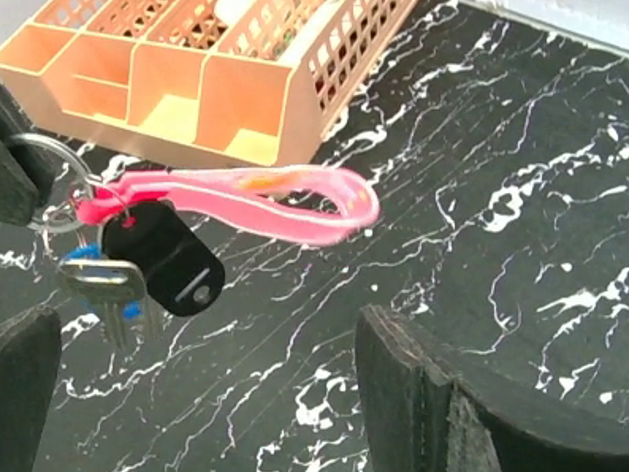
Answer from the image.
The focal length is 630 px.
How far are the dark key at (x=184, y=274) and the pink strap at (x=227, y=195) from each other (centimetres)? Just the number. Answer: 2.6
For this image, determine the depth of the pink strap at (x=227, y=195). [centimetres] Just the number. Answer: 18.2
how wide would u say the dark key at (x=184, y=274) is
[centimetres] Just the number. Answer: 1.8
